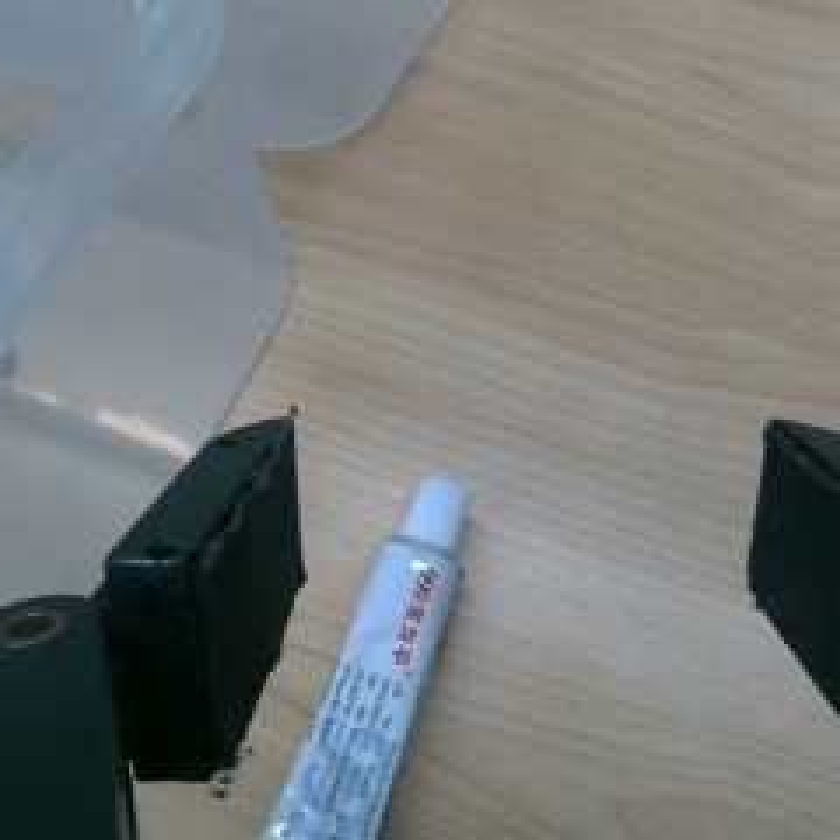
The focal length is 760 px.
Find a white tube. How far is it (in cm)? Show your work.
Pixel: (330, 806)
Edge pixels: (344, 654), (425, 687)
Size in pixels = √((425 − 344)² + (687 − 654)²) = 87 px
Real size ≈ 1.9 cm
Distance from the camera = focal length × real size ÷ size in pixels = 760 × 1.9 ÷ 87 = 16.6 cm
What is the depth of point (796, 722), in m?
0.179
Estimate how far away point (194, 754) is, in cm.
7.2
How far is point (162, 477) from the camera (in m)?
0.205
